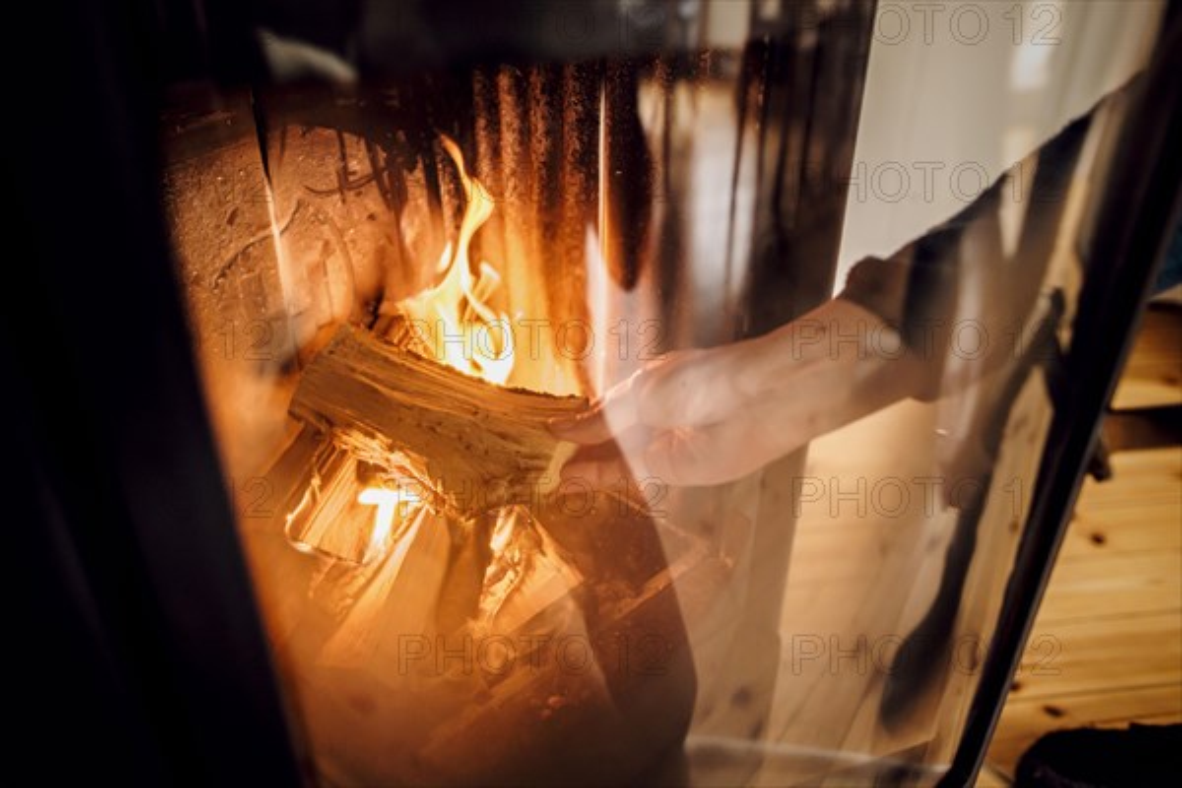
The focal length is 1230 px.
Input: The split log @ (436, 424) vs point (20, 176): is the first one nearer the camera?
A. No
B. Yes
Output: A.
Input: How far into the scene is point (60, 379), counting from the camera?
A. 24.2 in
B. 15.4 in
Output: A.
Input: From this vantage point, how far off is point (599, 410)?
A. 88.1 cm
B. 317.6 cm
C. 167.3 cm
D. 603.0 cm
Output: A.
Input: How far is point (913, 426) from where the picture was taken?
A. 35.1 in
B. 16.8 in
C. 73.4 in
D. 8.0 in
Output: A.
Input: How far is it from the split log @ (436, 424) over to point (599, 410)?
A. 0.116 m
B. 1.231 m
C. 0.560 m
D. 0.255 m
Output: A.
